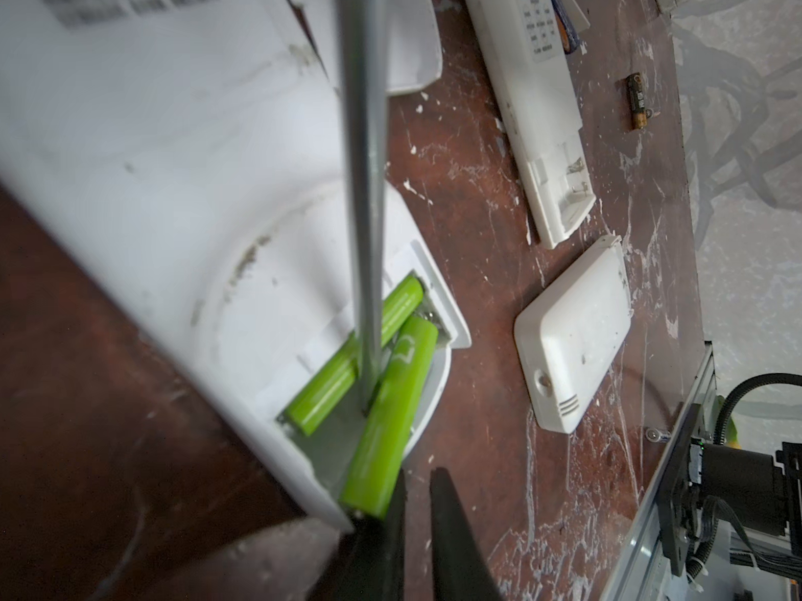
Question: If you stuck a marker halfway between the remote and the dark battery at pixel (639, 102), which side of the marker would the remote be on, left or right?
1) right
2) left
Answer: 2

Question: Would the dark battery at pixel (639, 102) need a longer hook than the remote to pull it in to the camera?
1) no
2) yes
Answer: 2

Question: Suppose the dark battery at pixel (639, 102) is pushed on its left side, camera view. Does it slide toward the remote?
1) yes
2) no
Answer: 2

Question: If the remote were picked up and set down right beside the dark battery at pixel (639, 102), would it have moved mostly away from the camera or toward the camera?
1) away from the camera
2) toward the camera
Answer: 1

Question: With col = int(2 * x / width), which index would the white box at pixel (573, 338) get, column 0 or column 1?
1) column 0
2) column 1
Answer: 2

